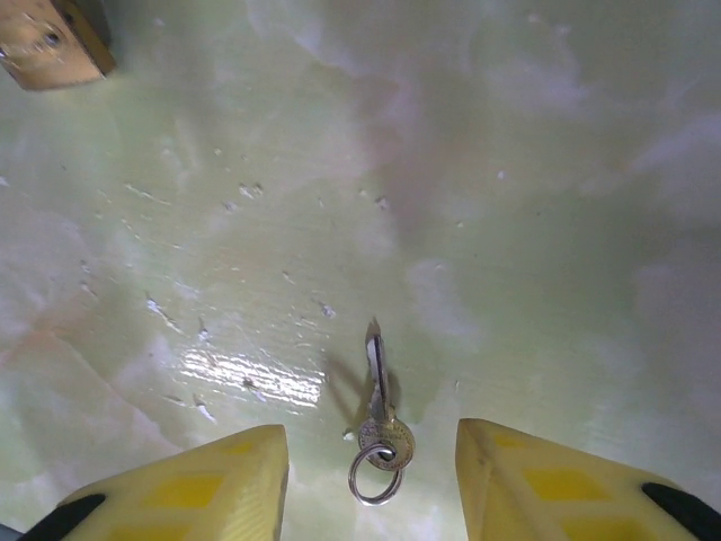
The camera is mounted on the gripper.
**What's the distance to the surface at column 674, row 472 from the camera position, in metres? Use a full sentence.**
In this image, the depth of the surface at column 674, row 472 is roughly 0.098 metres.

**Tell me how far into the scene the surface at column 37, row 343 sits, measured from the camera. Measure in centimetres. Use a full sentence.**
In camera coordinates, the surface at column 37, row 343 has a depth of 14.1 centimetres.

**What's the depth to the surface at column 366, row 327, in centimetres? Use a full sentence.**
From where the picture was taken, the surface at column 366, row 327 is about 11.4 centimetres away.

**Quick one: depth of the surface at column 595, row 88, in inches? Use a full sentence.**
The surface at column 595, row 88 appears at a camera distance of 3.8 inches.

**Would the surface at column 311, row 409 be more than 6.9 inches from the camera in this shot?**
no

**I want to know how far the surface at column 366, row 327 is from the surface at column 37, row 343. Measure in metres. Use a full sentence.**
distance from the surface at column 366, row 327 to the surface at column 37, row 343 is roughly 0.110 metres

